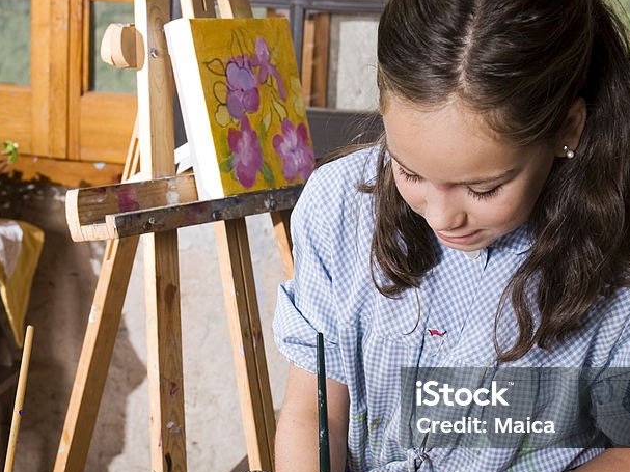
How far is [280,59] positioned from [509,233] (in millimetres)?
963

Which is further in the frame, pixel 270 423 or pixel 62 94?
pixel 62 94

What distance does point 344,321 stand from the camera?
4.63 ft

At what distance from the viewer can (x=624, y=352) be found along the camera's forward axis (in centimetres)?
134

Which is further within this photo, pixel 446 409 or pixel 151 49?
pixel 151 49

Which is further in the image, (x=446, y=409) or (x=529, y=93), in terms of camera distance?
(x=446, y=409)

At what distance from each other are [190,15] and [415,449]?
0.98 meters

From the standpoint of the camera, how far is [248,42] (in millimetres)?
2095

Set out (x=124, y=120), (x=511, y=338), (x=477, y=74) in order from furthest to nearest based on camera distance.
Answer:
(x=124, y=120) → (x=511, y=338) → (x=477, y=74)

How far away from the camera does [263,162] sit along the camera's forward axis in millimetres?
2077

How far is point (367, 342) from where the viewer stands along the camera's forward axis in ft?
4.62

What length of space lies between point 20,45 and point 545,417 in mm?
2662

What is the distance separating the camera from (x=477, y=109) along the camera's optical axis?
112 cm

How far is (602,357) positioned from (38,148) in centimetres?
207

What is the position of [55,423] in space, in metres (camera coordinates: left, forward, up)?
(0.76, 3.18, -0.55)

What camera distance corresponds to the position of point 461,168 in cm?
112

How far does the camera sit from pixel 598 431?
1.39 meters

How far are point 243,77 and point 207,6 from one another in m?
0.15

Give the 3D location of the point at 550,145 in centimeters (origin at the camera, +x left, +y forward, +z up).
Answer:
(-26, 121, 10)

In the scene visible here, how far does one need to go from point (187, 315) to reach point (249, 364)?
0.96 metres

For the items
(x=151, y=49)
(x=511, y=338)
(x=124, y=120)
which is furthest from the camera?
(x=124, y=120)

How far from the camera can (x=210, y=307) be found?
9.96ft

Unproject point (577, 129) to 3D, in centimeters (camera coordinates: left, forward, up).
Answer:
(-30, 124, 12)
